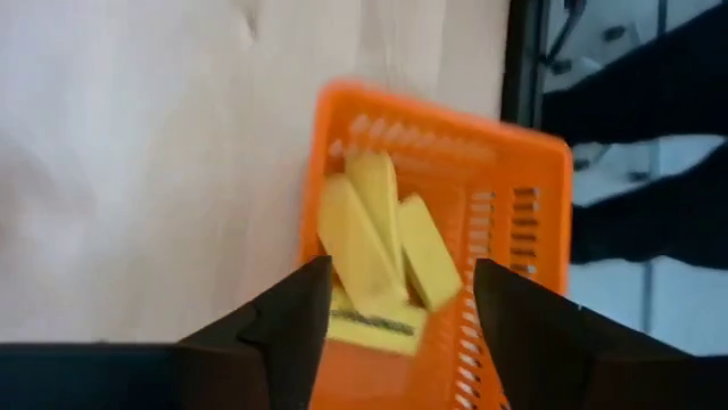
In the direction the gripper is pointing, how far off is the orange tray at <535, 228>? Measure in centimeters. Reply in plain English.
The fingertips would draw even with the orange tray at <535, 228> after a forward move of 6.1 centimeters.
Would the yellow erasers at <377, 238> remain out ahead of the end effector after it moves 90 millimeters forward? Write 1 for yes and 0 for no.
0
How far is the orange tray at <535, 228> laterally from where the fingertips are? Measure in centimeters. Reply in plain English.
Compared with the fingertips, the orange tray at <535, 228> sits off to the side by 6.8 centimeters to the right.
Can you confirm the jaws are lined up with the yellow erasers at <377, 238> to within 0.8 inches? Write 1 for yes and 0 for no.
1
